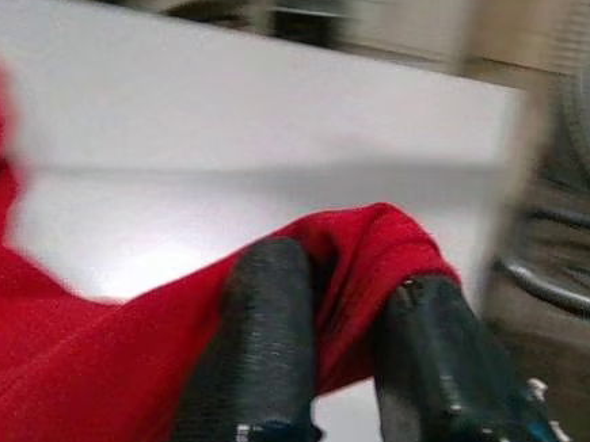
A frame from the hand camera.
Prompt: So how far away from us is the spot at (589, 345) in this picture? Answer in a sentence.
Response: The camera's distance to the spot at (589, 345) comes out to 704 millimeters.

Prompt: So how far away from us is the spot at (423, 278) in this picture? Answer in a sentence.
Response: The camera's distance to the spot at (423, 278) comes out to 76 millimeters.

Prompt: So how far away from us is the spot at (136, 186) in this picture? Answer in a sentence.
Response: The camera's distance to the spot at (136, 186) comes out to 363 millimeters.

